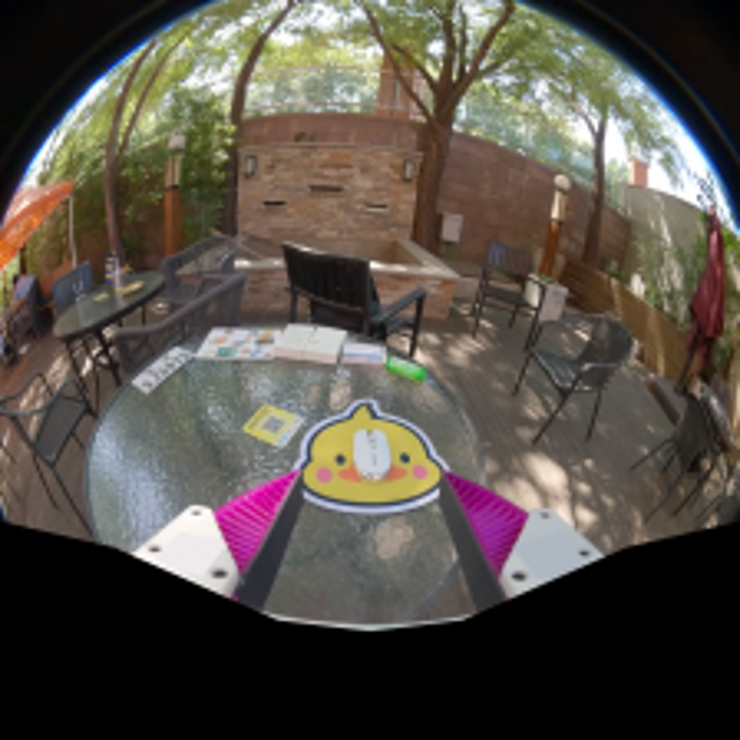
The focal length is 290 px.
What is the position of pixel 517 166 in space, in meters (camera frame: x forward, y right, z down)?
(3.506, 2.502, -3.455)

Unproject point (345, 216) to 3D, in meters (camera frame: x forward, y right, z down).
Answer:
(3.736, -0.363, -2.191)

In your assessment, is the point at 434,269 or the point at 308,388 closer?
the point at 308,388

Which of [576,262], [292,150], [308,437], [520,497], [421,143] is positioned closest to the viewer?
[308,437]

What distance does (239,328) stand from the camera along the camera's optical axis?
2.462ft

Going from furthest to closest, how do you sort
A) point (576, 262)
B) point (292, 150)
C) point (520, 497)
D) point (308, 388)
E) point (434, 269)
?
point (576, 262) → point (292, 150) → point (434, 269) → point (520, 497) → point (308, 388)

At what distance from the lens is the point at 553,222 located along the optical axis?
10.005 feet

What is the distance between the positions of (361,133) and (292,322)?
3.576m

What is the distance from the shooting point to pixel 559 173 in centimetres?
349.2

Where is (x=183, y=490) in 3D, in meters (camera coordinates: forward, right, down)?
(0.340, -0.284, 0.185)

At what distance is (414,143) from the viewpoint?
3265mm

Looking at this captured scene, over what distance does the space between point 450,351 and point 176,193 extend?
3.568m

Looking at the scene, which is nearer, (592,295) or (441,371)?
(441,371)

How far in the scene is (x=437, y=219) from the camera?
13.315 feet

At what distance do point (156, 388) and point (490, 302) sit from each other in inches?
140.27

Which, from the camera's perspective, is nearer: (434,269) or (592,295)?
(434,269)

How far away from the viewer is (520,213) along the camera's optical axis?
4.035 metres

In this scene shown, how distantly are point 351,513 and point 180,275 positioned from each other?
255.3 cm

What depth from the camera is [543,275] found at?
131.75 inches

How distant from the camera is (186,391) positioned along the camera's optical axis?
0.519 m

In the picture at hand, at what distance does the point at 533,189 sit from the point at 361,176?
308.6 cm

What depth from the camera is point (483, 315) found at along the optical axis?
304.9 centimetres

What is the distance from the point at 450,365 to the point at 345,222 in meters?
2.834
